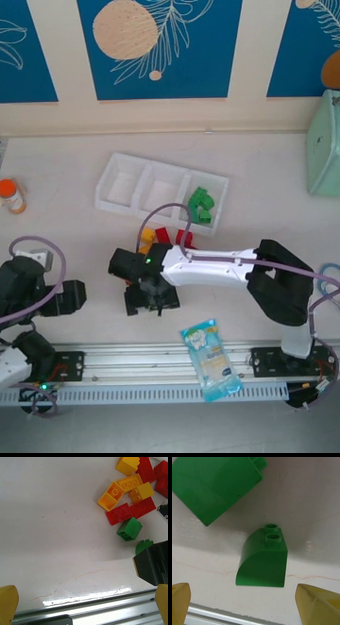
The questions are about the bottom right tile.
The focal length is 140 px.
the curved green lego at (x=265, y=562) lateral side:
Right.
